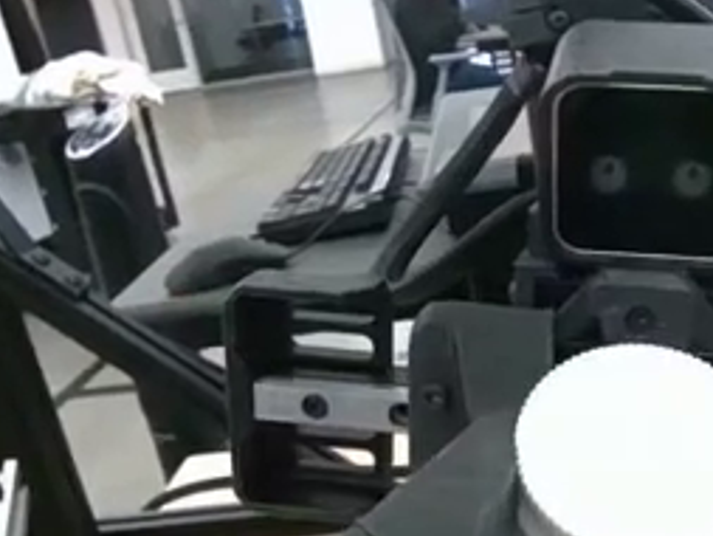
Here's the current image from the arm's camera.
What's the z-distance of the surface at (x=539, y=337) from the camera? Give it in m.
0.17m
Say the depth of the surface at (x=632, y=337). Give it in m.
0.19m
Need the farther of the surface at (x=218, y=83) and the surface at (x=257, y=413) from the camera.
The surface at (x=218, y=83)
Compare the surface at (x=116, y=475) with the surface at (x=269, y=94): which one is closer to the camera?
The surface at (x=116, y=475)
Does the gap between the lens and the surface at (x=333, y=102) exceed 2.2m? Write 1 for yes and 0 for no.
1
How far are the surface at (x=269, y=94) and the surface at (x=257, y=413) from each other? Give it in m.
5.13m
